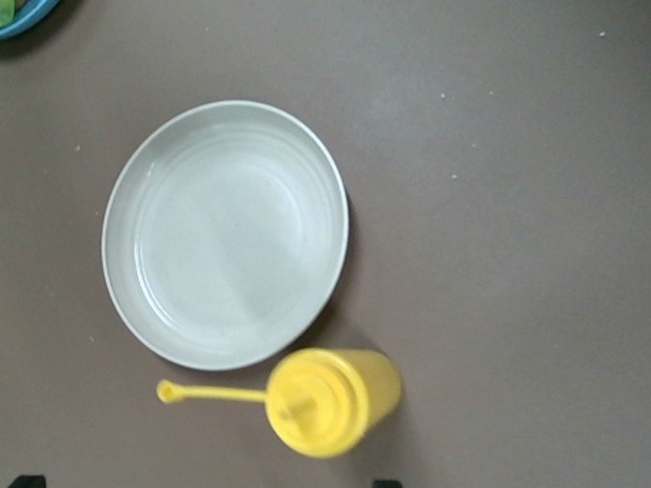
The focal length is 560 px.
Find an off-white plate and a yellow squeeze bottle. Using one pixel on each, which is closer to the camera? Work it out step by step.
Off-white plate: pixel (226, 233), depth ≈ 41.8 cm
Yellow squeeze bottle: pixel (325, 398), depth ≈ 23.1 cm
Comparison: 23.1 < 41.8
Closer: yellow squeeze bottle
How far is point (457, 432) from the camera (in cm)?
34.6
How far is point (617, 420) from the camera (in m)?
0.316
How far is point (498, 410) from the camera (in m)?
0.339
